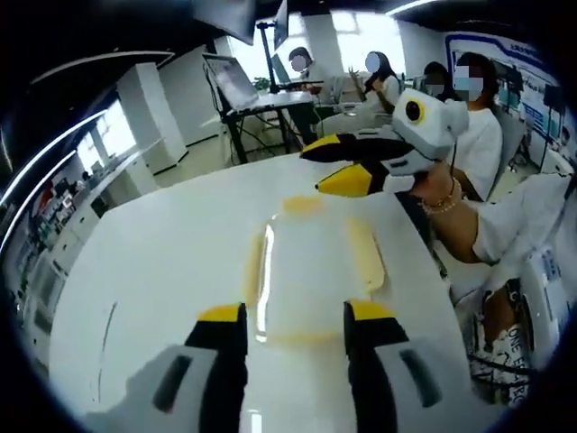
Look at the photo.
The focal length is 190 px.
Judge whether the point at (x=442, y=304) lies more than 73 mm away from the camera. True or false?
true

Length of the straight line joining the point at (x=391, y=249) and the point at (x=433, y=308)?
103 mm

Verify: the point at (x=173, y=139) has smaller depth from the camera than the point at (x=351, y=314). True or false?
false

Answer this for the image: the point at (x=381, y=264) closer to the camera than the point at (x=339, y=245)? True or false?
true

